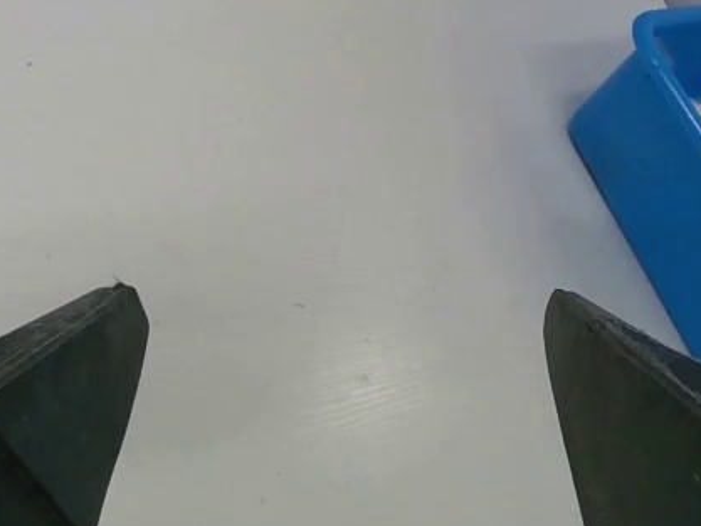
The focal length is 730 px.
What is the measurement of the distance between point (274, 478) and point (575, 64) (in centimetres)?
51.6

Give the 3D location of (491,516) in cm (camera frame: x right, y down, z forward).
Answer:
(9.0, 16.0, 46.9)

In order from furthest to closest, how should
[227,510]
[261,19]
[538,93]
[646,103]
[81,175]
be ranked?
1. [538,93]
2. [646,103]
3. [261,19]
4. [81,175]
5. [227,510]

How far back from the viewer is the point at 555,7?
2.428ft

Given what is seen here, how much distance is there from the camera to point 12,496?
10.1cm

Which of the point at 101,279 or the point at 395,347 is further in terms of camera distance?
the point at 395,347

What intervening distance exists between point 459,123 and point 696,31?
0.240 metres

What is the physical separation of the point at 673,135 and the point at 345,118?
10.27 inches

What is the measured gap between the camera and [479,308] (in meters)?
0.533

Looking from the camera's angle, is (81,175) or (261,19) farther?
(261,19)

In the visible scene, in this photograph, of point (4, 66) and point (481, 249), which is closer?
point (4, 66)

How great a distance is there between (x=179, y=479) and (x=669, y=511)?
0.337 m

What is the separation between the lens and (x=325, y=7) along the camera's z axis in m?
0.574

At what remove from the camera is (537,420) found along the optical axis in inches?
20.38

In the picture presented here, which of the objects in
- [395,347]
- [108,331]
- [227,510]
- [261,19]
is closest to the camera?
[108,331]

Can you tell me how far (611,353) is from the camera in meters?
0.109

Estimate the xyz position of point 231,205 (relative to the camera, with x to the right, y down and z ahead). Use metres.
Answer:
(-0.075, -0.037, 0.464)

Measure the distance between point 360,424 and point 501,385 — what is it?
0.119 meters

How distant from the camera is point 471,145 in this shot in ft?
1.952

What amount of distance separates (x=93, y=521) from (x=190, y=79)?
39.6cm

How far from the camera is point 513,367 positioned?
0.526 meters

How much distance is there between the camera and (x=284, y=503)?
41.1 cm

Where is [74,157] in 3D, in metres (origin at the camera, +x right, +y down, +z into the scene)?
(-0.161, -0.062, 0.427)
